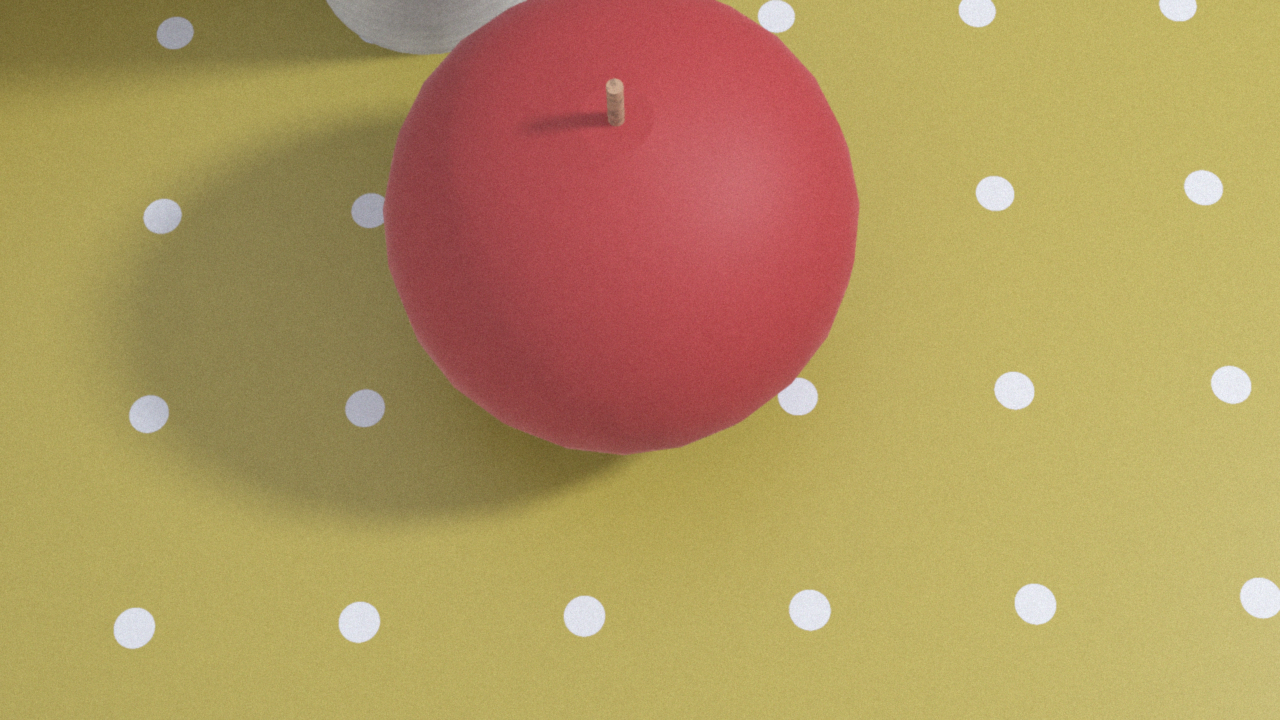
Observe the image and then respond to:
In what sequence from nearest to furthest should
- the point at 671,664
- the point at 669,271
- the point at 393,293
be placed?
the point at 669,271, the point at 671,664, the point at 393,293

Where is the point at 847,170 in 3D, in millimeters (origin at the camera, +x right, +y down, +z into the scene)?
(33, -30, 296)

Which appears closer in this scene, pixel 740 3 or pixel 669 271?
pixel 669 271

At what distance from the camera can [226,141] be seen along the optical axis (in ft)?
1.168

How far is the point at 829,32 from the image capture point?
1.190 ft

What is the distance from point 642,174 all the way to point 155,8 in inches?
5.51

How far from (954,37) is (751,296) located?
0.354 ft

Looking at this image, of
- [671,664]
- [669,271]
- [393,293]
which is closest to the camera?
[669,271]

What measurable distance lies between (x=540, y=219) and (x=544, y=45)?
2.9cm

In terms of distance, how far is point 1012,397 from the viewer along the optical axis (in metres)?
0.337

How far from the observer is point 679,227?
27.3 cm

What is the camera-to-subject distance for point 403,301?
30.0cm

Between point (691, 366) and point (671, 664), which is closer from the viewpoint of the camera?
point (691, 366)

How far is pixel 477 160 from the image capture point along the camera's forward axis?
0.279 metres

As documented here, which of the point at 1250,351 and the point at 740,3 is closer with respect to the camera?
the point at 1250,351

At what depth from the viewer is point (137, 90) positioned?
14.18 inches

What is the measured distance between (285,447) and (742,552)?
0.278 feet

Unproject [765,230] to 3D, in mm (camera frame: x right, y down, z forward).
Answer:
(19, -19, 278)

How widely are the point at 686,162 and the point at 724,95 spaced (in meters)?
0.013

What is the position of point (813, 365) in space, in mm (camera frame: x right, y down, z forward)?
(32, 1, 339)

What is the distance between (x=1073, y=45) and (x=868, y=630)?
123 mm

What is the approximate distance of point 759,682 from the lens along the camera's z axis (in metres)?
0.320

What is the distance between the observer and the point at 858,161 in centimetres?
35.3
